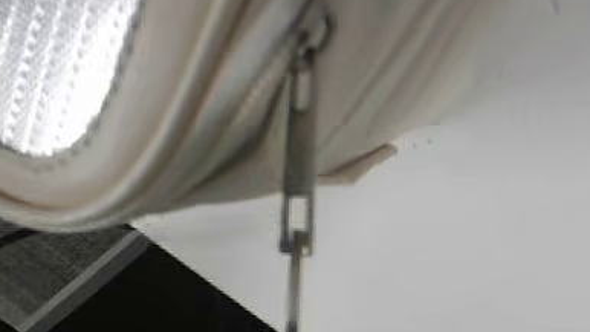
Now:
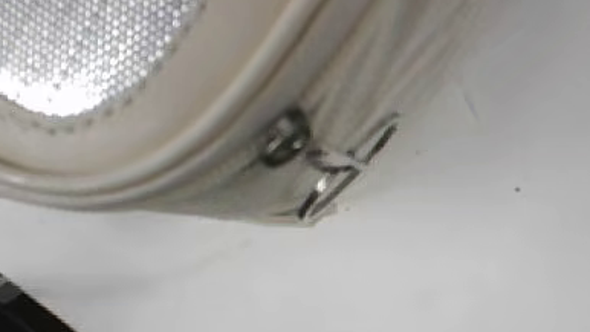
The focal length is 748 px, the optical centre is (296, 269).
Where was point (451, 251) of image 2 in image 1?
[528, 179]
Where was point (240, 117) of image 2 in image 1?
[185, 144]
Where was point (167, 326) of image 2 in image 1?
[264, 269]
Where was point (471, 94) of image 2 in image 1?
[537, 6]
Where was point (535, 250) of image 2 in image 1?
out of view
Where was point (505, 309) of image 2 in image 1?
[589, 237]
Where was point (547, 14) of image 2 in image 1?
out of view
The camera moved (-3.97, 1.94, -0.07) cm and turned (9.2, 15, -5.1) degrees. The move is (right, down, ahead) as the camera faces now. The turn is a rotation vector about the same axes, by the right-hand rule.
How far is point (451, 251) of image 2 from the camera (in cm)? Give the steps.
In image 1: (528, 179)
Lens distortion: small
Corrected for the turn = (528, 179) rotated by (-9.2, -15, 5.1) degrees = (326, 313)
Disparity in x = 326 − 451 = -125 px
Pixels from centre = 326 − 296 = 30 px
Depth = (focal length × move right − pixels from centre × move ahead) / disparity = (748 × (-3.97) − 30 × (-0.07)) / (-125) = (-2969.56 − (-2.1)) / (-125) = -2967.46 / (-125) = 23.7 cm
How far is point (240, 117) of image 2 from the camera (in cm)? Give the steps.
In image 1: (185, 144)
Lens distortion: small
Corrected for the turn = (185, 144) rotated by (-9.2, -15, 5.1) degrees = (-18, 242)
Disparity in x = -18 − 240 = -258 px
Pixels from centre = -18 − 296 = -314 px
Depth = (focal length × move right − pixels from centre × move ahead) / disparity = (748 × (-3.97) − (-314) × (-0.07)) / (-258) = (-2969.56 − 21.98) / (-258) = -2991.54 / (-258) = 11.6 cm
